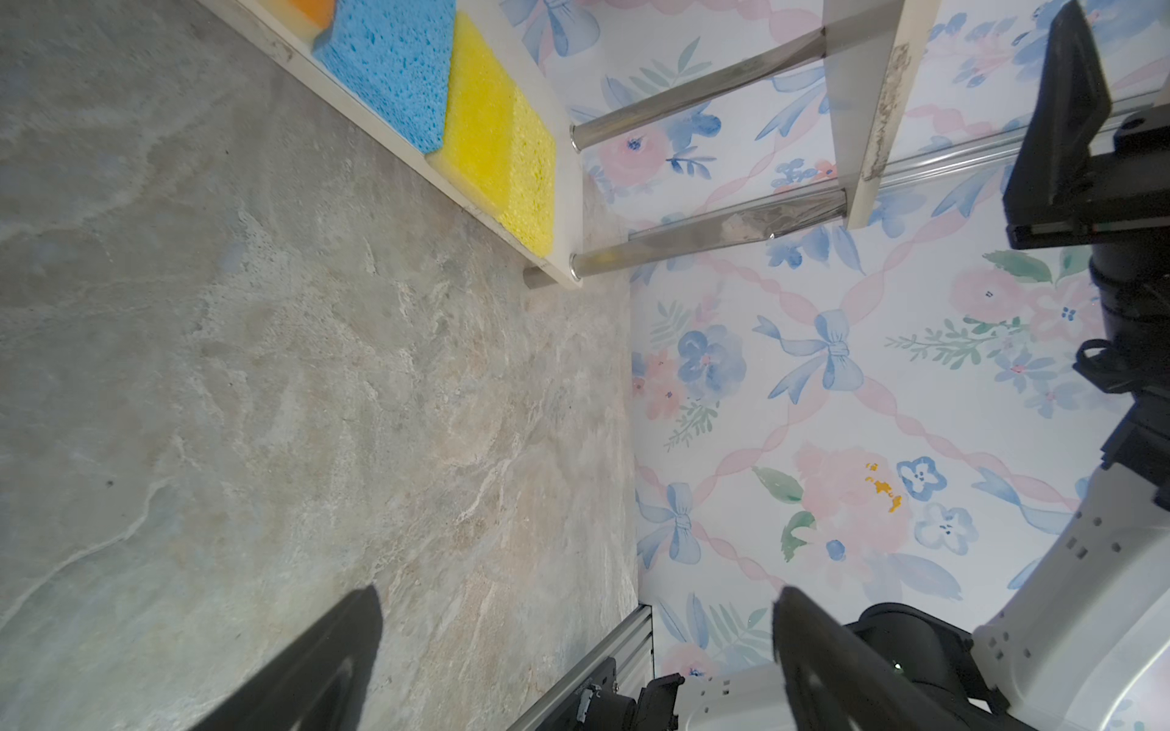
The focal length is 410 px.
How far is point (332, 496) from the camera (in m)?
0.269
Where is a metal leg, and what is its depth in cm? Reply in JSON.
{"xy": [798, 52], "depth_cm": 39.5}
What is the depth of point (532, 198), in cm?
37.3
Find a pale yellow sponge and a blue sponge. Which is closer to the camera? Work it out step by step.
Pale yellow sponge: pixel (526, 219), depth ≈ 35.8 cm
Blue sponge: pixel (384, 49), depth ≈ 23.6 cm
Depths: 23.6 < 35.8
Answer: blue sponge
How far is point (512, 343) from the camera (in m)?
0.466
